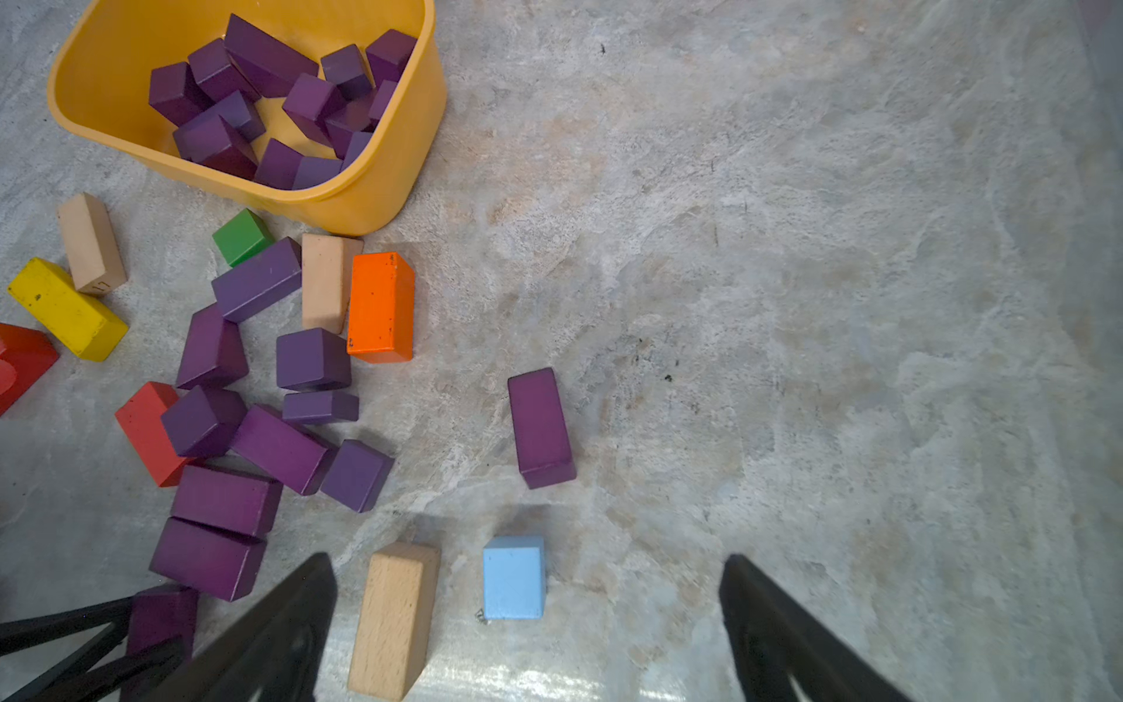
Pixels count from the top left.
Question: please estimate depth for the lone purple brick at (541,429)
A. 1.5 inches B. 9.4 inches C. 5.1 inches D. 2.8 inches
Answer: B

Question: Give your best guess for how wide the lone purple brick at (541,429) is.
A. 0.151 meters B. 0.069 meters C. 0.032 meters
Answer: C

